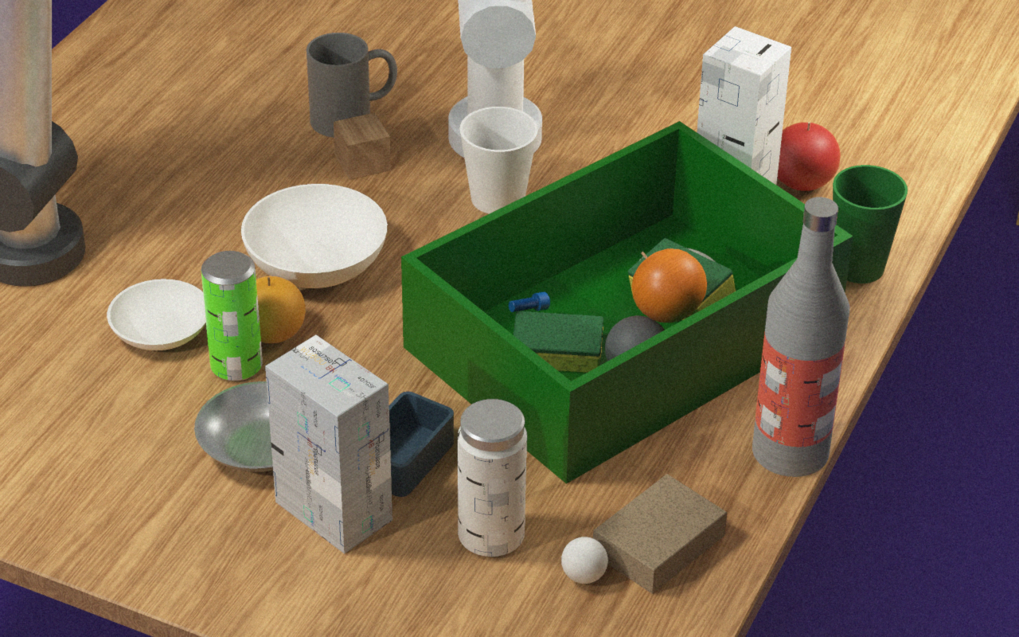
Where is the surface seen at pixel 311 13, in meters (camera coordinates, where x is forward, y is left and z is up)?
(2.839, 0.248, 0.382)

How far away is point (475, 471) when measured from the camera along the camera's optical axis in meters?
2.049

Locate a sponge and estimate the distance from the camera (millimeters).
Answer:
[562,338], 2314 millimeters

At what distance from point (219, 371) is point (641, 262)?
45.2 cm

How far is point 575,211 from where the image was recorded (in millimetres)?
2404

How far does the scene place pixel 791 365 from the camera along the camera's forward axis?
2.121 meters

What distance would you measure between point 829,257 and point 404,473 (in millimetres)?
452

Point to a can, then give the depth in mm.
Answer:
[232, 315], 2245 mm

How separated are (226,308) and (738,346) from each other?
51.2cm

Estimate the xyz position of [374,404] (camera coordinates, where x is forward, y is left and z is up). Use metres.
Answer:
(2.043, 0.122, -0.077)

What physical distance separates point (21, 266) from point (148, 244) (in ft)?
0.486

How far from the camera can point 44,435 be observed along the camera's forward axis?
2.241 metres

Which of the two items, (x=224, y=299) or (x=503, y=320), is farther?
(x=503, y=320)

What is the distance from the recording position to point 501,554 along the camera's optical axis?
211.4 centimetres

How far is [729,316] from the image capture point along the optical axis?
2234 mm

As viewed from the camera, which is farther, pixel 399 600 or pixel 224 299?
pixel 224 299

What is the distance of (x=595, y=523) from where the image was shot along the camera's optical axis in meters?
2.157

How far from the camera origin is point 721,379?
2285 millimetres
